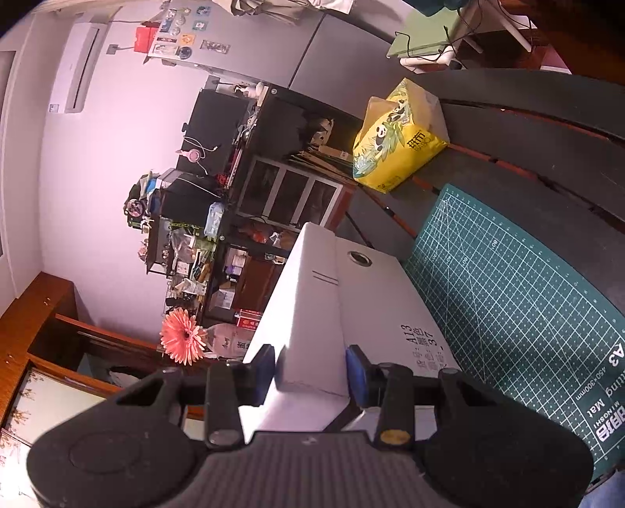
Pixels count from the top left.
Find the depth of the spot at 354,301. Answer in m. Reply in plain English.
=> Approximately 0.20 m.
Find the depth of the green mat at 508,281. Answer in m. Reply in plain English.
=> Approximately 0.19 m.
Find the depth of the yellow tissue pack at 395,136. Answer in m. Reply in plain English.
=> Approximately 0.29 m.
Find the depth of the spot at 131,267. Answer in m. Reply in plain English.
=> Approximately 2.22 m.
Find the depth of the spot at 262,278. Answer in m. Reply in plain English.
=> Approximately 2.08 m.
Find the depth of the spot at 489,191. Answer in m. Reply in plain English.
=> Approximately 0.22 m.
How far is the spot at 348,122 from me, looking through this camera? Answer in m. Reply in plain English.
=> It's 1.51 m away.
